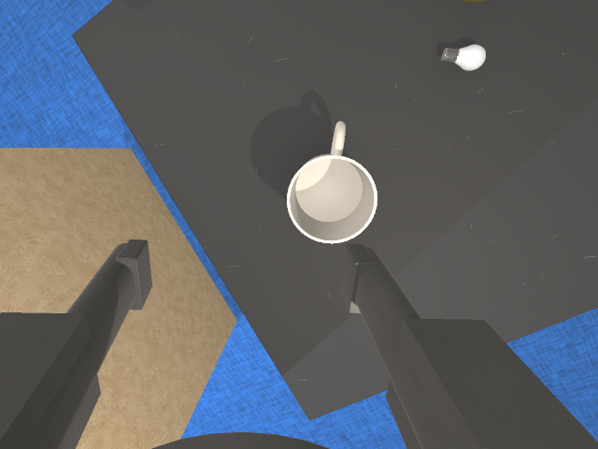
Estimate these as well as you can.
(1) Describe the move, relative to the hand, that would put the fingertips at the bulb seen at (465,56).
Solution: 23.9cm to the right, 9.3cm up, 29.6cm forward
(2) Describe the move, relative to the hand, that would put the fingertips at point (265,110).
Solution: 2.1cm to the right, 3.1cm up, 34.8cm forward
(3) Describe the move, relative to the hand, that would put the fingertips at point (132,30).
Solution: 15.4cm to the left, 12.7cm up, 40.0cm forward
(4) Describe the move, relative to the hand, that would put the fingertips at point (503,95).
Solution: 29.5cm to the right, 5.2cm up, 30.1cm forward
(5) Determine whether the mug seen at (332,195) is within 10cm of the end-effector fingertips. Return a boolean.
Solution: False
